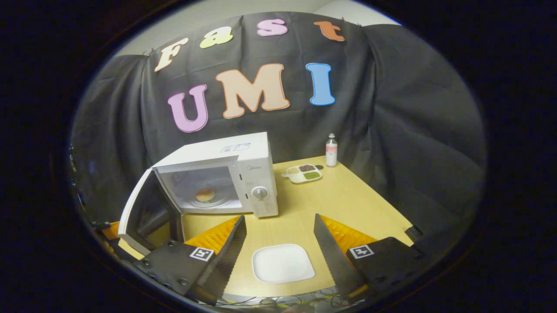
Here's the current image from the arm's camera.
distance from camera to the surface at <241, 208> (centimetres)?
It's roughly 45.1 cm from the lens.
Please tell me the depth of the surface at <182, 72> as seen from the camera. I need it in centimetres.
51.6 cm.
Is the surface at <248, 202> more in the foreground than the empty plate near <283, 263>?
no
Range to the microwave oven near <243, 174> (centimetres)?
Maybe 35.5 cm.
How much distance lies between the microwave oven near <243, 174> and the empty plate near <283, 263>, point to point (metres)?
Around 0.293 m.
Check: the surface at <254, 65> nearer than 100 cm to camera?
yes
